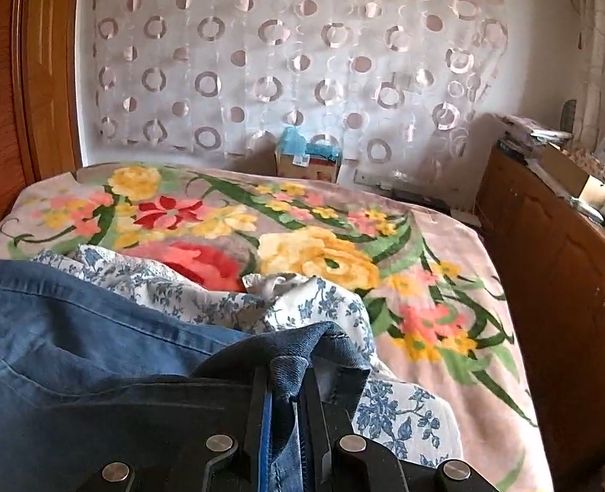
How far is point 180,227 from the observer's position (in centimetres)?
87.8

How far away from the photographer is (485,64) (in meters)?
1.399

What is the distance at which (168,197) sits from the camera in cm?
99.5

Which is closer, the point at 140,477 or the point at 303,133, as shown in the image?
the point at 140,477

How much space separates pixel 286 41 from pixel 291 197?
93.1cm

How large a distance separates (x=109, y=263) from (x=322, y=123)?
133.9 centimetres

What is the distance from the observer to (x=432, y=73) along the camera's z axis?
1.472m

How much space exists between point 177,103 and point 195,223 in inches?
43.31

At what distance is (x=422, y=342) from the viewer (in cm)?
67.5

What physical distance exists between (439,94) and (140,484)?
183.4cm

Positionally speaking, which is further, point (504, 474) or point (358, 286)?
point (358, 286)

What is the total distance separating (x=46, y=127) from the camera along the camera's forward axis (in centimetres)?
143.5

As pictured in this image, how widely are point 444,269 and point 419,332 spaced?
280mm

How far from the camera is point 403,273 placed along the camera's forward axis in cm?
86.6

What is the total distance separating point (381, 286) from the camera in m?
0.812

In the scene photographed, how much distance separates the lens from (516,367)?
628 millimetres

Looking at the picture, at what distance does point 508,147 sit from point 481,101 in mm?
272

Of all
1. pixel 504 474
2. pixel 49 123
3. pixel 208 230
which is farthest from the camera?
pixel 49 123

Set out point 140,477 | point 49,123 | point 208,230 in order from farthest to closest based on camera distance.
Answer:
point 49,123, point 208,230, point 140,477

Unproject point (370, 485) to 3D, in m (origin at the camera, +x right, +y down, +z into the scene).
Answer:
(0.015, 0.050, 0.059)

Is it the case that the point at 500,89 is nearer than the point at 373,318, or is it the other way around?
the point at 373,318

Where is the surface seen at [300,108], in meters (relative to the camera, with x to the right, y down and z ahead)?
(-0.006, -0.710, 1.671)

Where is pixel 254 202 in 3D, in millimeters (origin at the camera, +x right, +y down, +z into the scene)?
(-144, -134, 1043)
